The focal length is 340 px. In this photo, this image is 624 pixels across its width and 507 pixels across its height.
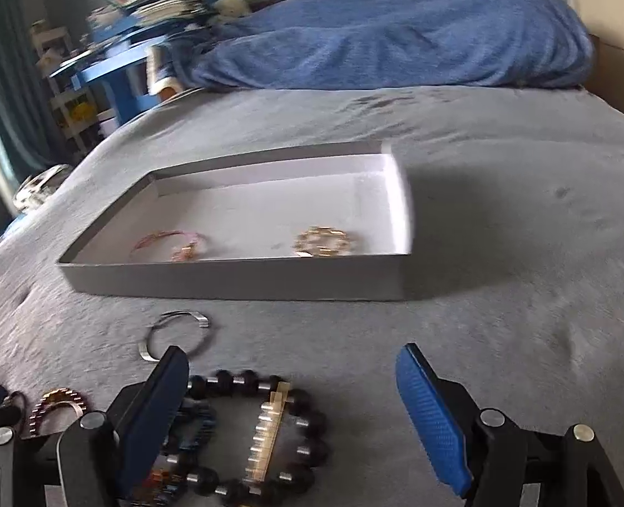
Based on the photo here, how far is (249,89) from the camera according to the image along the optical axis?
0.96 meters

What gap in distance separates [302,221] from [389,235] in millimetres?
79

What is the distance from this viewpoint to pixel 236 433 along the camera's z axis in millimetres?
154

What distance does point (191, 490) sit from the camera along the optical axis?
12.8cm

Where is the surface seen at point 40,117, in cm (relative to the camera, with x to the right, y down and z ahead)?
(-162.8, -85.7, 146.8)

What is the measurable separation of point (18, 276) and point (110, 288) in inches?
8.39

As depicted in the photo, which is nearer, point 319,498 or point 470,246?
point 319,498

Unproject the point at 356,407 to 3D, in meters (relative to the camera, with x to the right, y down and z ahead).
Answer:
(0.023, 0.077, 0.160)

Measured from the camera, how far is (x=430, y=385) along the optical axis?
87 mm

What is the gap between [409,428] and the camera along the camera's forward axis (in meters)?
0.14

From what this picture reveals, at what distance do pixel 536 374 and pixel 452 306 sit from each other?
0.07m

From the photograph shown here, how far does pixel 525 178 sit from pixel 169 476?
41.5 cm

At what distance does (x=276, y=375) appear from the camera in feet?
0.56

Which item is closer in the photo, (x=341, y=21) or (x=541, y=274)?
(x=541, y=274)

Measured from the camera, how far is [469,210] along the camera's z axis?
0.29m

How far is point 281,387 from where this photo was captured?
16.4cm

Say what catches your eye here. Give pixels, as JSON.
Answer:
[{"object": "pink bracelet", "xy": [168, 244]}, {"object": "black bead bracelet", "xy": [260, 434]}, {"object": "gold chain", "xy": [321, 241]}]

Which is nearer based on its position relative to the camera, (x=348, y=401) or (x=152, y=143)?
(x=348, y=401)
